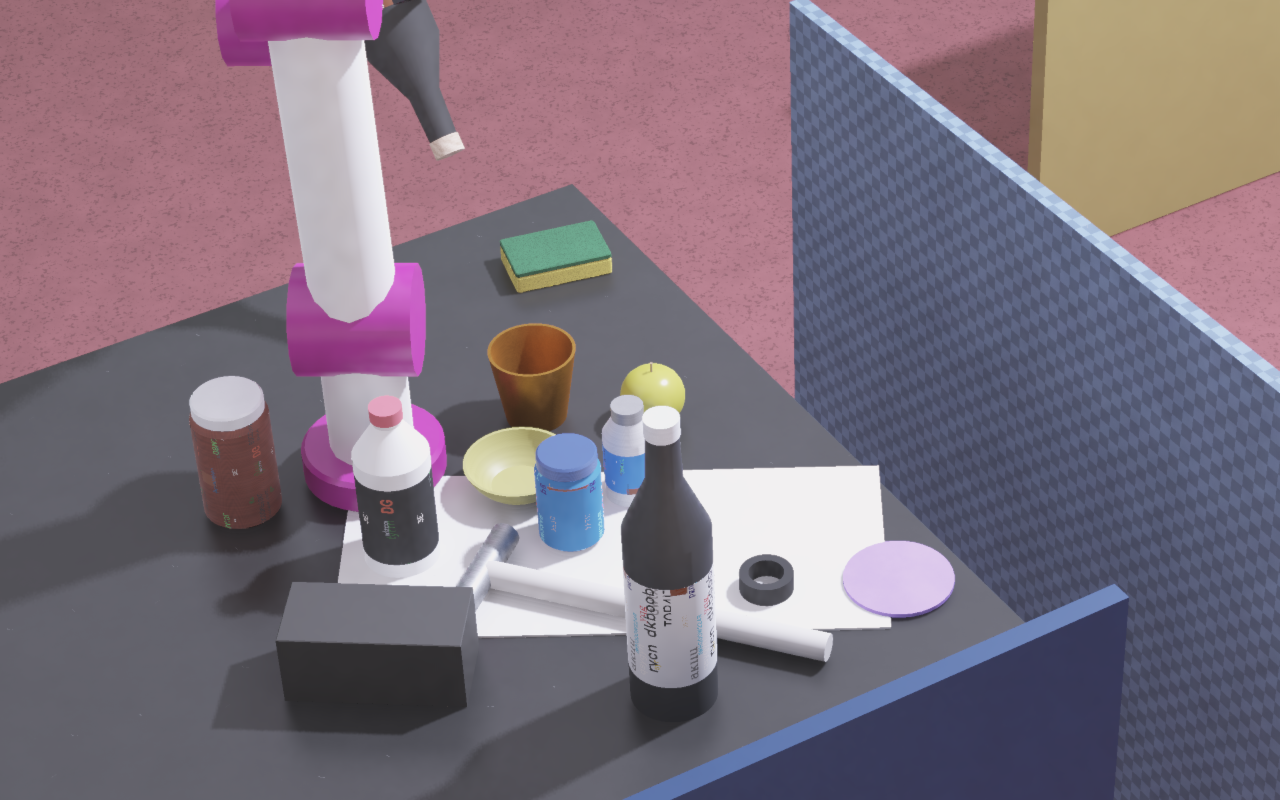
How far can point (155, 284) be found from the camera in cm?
451.8

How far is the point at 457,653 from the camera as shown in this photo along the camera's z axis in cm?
254.4

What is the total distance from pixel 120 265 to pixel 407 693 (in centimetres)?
211.9

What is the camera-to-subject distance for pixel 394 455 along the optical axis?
2.644m

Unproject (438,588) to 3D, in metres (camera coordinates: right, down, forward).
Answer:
(-0.175, 0.163, 2.599)

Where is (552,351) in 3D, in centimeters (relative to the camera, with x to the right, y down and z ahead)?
(-8.4, -4.7, 289.3)

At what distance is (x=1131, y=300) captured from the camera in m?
2.845

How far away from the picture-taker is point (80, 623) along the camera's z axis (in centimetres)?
269.0

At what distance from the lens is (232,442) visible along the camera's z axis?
2715 mm

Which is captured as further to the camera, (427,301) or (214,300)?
(214,300)

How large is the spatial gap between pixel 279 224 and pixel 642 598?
226.5cm

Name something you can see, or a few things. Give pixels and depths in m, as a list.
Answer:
- bowl (505,464): 2.831 m
- hammer (612,599): 2.648 m

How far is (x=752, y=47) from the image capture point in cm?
498.7

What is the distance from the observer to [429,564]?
2724mm

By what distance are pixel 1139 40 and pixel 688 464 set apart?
172.6cm

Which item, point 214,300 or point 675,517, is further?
point 214,300

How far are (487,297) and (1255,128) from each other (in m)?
1.865

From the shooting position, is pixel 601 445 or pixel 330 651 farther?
pixel 601 445
